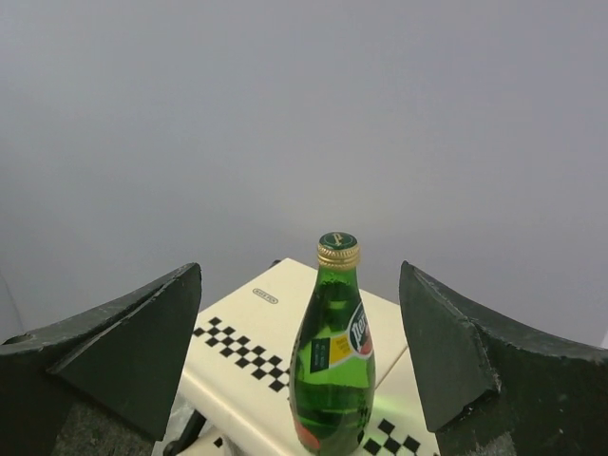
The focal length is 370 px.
Relative to the camera, is the point at (54, 328) nearer than the point at (427, 441)?
yep
distance camera the point at (53, 161)
69.3 cm
In this picture, how far from the camera is the point at (86, 212)?
72.0 cm
Length of the straight line joining the point at (594, 292) and the point at (350, 171)?
38.0 cm
How far does the camera sit from the point at (350, 171)?
54.1 cm
Say how far the point at (86, 212) is from the point at (294, 228).
42.4 cm
Is the point at (294, 228) nearer than 100 cm to the camera or not?
yep
distance from camera to the point at (594, 292)?
51.4 cm
